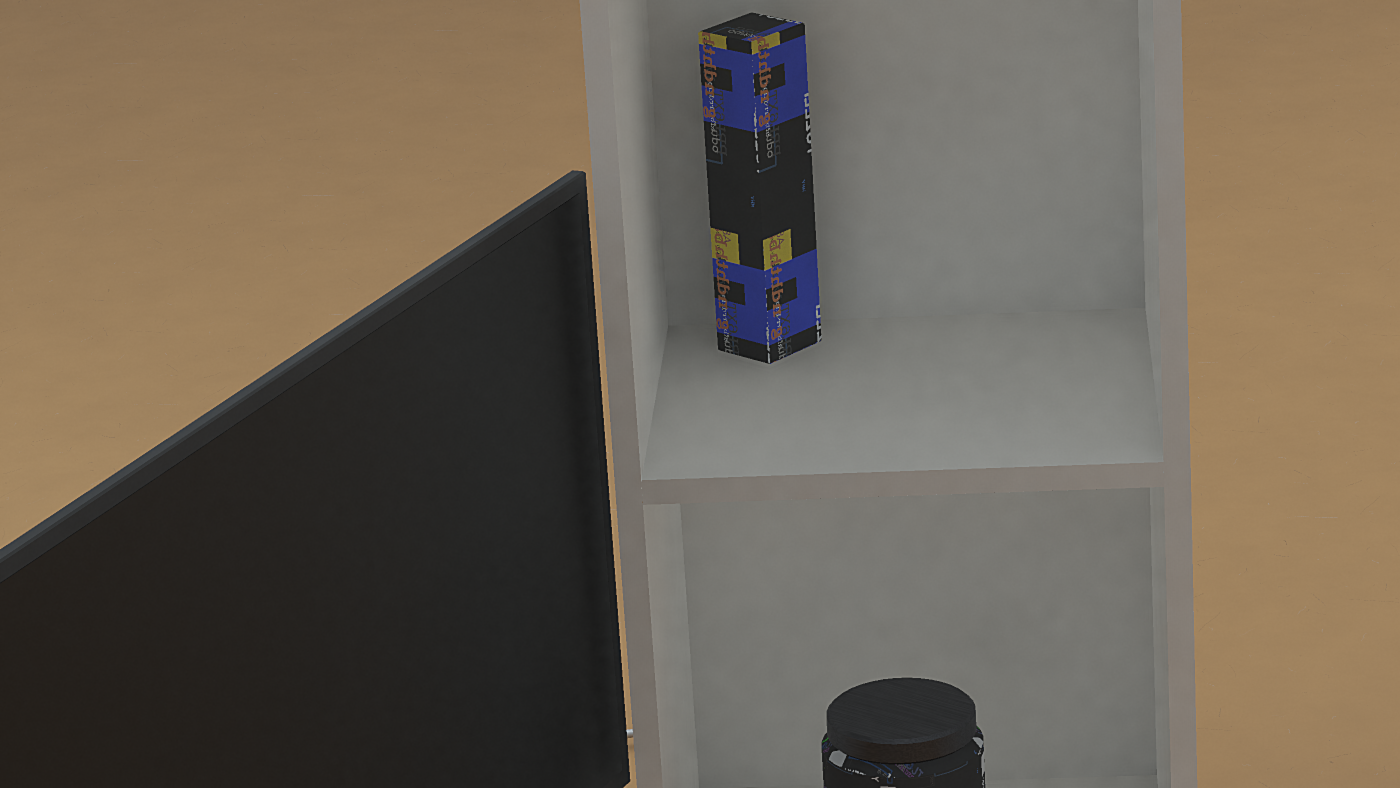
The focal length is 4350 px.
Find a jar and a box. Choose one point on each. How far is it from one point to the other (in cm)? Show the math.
Jar: at (903, 737), depth ≈ 230.5 cm
Box: at (760, 186), depth ≈ 234.4 cm
Difference across the image ≈ 30.3 cm
Depth difference = 234.4 - 230.5 = 3.9 cm
Total distance = √(difference across the image² + depth difference²) = √(30.3² + 3.9²) = 30.5 cm
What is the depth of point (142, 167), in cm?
376.9
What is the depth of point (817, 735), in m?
2.537
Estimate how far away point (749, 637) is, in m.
2.516
